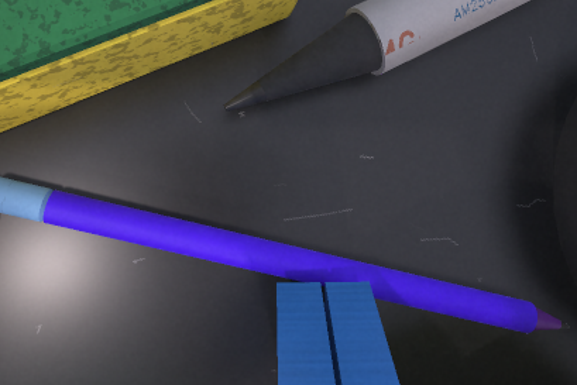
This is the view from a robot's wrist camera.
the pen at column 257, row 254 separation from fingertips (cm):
2.1
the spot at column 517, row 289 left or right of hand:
right
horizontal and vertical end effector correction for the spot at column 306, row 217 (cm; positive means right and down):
(-0.2, -1.6)
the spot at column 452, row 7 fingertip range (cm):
7.9
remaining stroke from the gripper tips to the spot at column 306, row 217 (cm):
1.9
